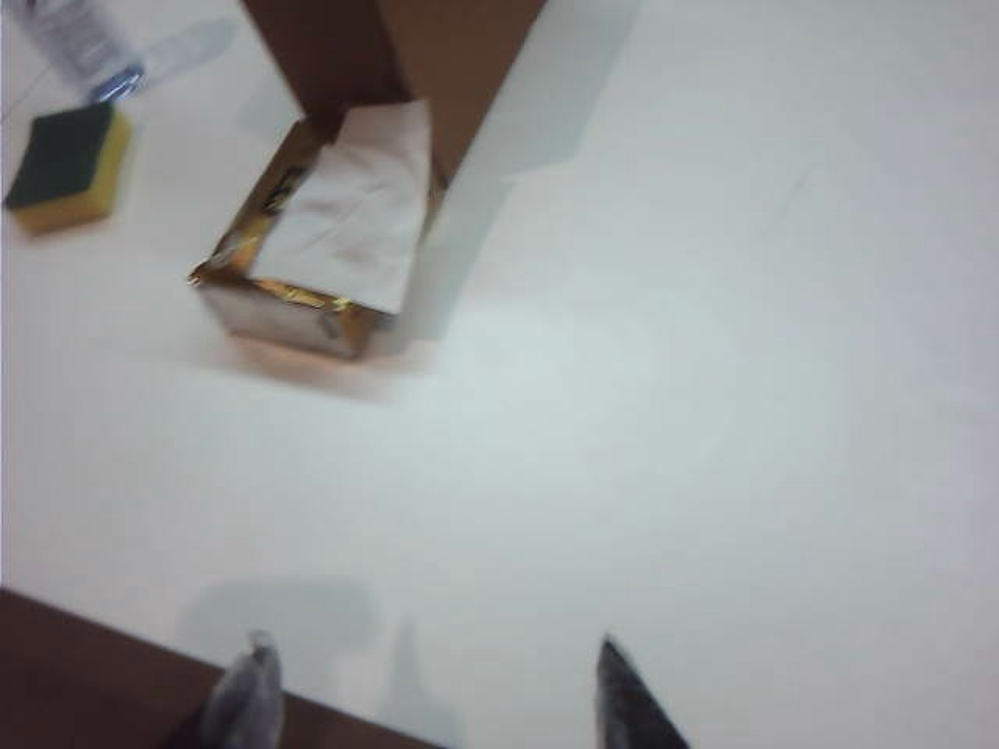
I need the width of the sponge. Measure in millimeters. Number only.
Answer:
78
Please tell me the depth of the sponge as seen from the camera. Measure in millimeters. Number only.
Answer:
543
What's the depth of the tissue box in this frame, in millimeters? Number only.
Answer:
406
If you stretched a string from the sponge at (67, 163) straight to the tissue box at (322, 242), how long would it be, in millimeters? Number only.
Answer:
280
